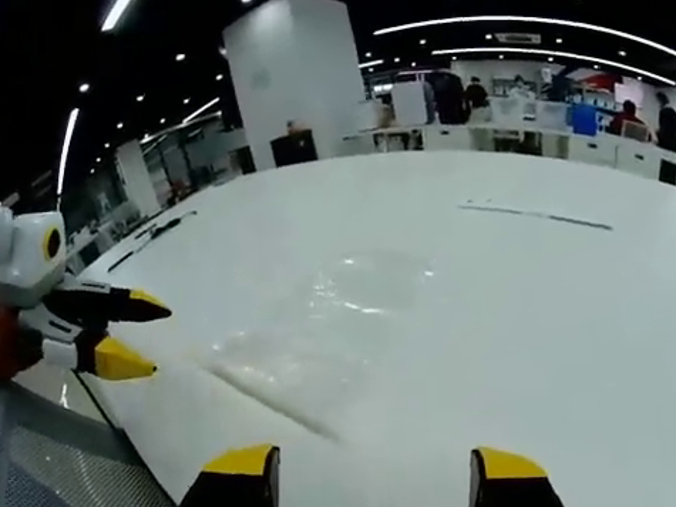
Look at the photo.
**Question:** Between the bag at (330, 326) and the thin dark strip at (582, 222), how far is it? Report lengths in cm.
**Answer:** 44.4 cm.

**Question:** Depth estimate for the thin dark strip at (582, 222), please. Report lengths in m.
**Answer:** 0.379 m.

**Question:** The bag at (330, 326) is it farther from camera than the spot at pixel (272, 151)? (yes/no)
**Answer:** No.

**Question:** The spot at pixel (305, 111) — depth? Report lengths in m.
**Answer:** 2.458 m.

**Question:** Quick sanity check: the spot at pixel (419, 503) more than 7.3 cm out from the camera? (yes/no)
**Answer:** Yes.

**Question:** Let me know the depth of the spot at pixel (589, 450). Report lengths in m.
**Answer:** 0.111 m.

